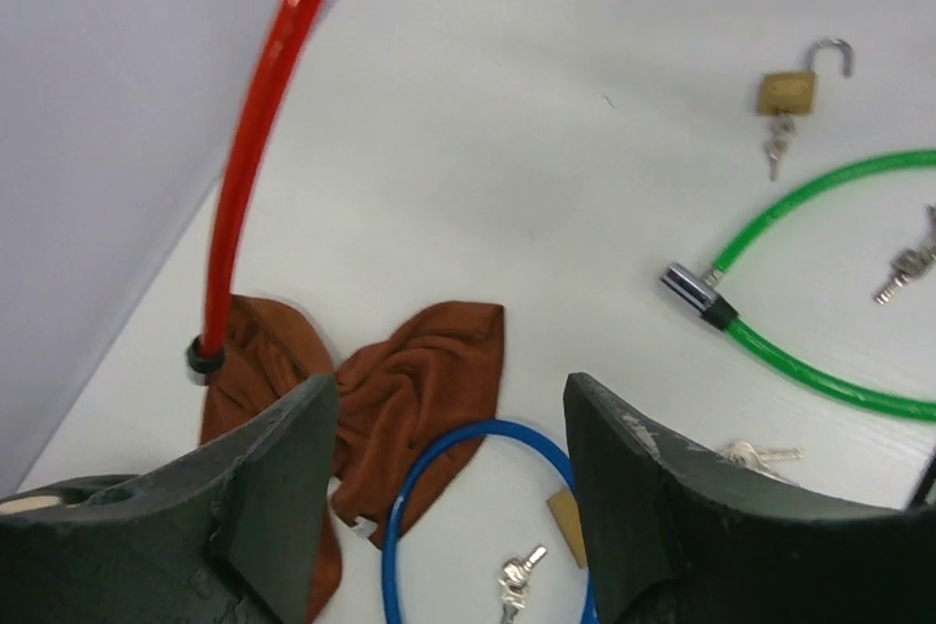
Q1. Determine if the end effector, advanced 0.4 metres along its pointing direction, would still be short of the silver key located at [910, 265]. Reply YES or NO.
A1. NO

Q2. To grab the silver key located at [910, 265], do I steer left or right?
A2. right

